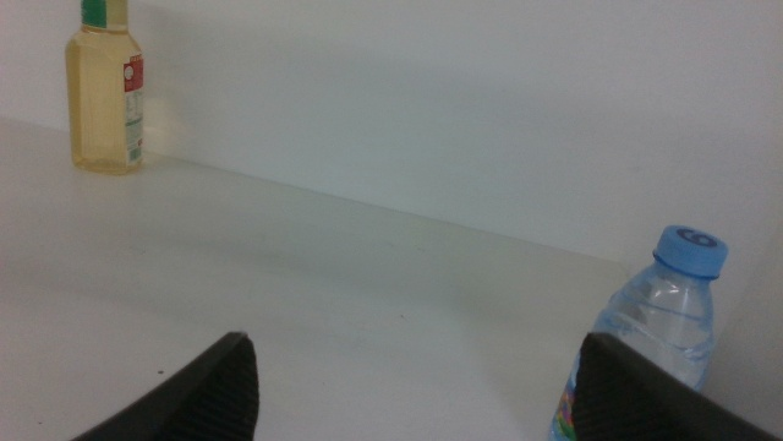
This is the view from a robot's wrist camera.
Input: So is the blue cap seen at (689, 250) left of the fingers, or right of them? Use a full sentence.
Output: Aligning the TCP with the blue cap seen at (689, 250) requires a shift to the right.
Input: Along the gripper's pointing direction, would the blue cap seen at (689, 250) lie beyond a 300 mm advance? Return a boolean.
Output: false
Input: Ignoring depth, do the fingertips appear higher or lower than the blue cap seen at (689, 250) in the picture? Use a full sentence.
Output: In the picture, the fingertips appear lower than the blue cap seen at (689, 250).
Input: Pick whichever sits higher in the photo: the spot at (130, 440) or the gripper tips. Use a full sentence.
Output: The gripper tips are higher in the photo.
